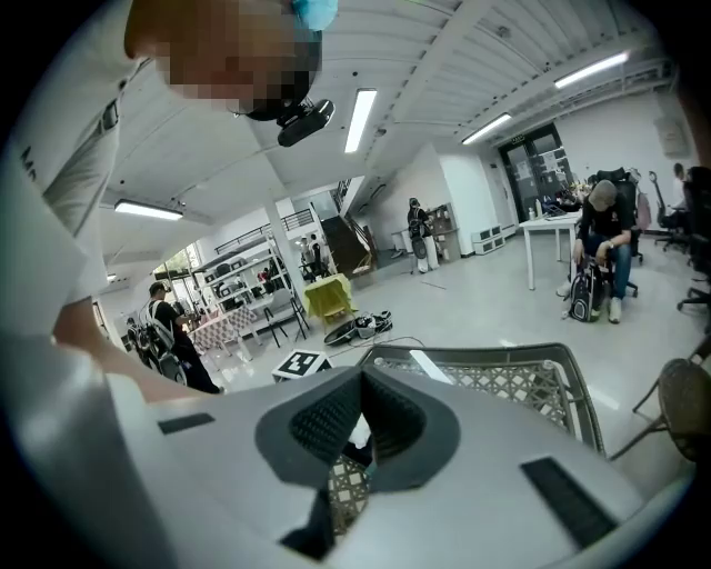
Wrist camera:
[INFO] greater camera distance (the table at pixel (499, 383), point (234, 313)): point (234, 313)
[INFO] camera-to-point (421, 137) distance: 2.8 meters
